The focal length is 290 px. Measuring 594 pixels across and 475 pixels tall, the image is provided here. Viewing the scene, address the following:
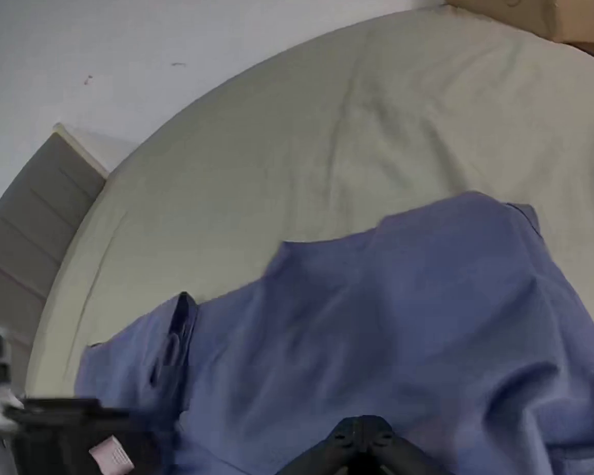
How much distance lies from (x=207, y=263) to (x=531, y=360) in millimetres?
281

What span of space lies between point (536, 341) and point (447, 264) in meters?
0.056

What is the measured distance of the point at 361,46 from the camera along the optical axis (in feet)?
1.849

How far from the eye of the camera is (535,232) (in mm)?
132

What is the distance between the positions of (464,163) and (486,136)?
0.048 metres

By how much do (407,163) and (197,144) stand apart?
18.71 inches

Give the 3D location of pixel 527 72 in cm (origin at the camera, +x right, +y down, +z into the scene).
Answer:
(28.2, -24.5, 27.1)

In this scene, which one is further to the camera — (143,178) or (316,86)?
(143,178)

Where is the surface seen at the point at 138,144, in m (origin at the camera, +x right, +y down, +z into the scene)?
(-0.690, -0.423, 1.144)

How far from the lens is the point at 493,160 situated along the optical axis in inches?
7.89

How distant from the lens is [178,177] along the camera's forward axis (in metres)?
0.507

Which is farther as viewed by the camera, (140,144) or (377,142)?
(140,144)

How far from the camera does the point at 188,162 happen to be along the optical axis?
1.744ft

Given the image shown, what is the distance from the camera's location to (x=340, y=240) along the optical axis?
21.7 centimetres

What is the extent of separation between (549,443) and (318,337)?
131 mm

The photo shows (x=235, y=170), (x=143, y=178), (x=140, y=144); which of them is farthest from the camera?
(x=140, y=144)

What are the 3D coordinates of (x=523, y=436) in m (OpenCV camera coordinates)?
(0.085, 0.074, 0.069)

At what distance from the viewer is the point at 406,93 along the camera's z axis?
0.328m

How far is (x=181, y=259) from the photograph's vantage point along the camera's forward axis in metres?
0.327

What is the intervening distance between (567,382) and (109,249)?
0.656 m

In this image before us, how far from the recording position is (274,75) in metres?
0.678

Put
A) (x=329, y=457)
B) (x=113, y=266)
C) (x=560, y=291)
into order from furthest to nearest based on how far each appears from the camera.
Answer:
(x=113, y=266) → (x=560, y=291) → (x=329, y=457)
